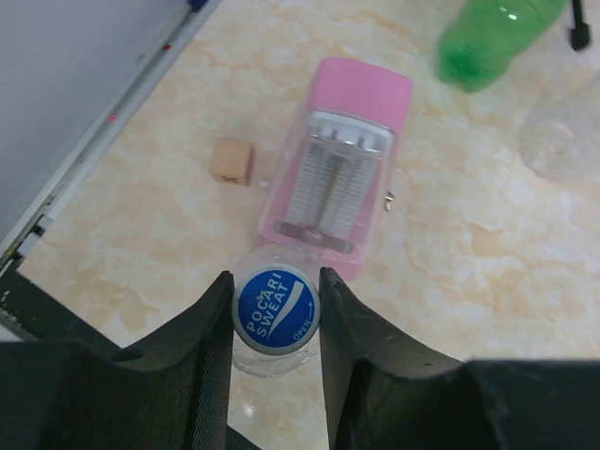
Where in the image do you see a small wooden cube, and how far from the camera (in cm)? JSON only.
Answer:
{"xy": [232, 161], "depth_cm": 32.5}

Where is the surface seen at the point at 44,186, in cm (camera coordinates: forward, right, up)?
(38.8, -25.5, 3.9)

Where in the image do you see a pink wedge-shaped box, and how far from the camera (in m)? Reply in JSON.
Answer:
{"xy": [339, 169], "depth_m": 0.175}

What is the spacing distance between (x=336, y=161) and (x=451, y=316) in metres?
0.225

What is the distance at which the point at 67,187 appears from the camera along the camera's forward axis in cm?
37.1

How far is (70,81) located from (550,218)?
440mm

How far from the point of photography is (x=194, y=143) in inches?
14.18

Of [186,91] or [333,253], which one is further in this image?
[186,91]

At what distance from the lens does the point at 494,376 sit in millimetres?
41

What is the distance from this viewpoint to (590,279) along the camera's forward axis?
0.347 m

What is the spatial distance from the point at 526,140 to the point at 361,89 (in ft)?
0.903

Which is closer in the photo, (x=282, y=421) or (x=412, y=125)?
(x=282, y=421)

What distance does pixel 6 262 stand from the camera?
0.351 metres

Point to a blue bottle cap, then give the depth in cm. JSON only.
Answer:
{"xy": [276, 309], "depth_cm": 12.8}

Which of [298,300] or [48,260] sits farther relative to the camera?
[48,260]

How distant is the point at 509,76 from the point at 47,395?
0.435 meters

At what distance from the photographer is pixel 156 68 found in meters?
0.406

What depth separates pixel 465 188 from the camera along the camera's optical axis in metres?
0.359

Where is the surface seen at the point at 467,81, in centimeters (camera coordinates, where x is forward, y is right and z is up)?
(35.9, 14.5, 12.5)

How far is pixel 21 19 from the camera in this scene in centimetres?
28.2
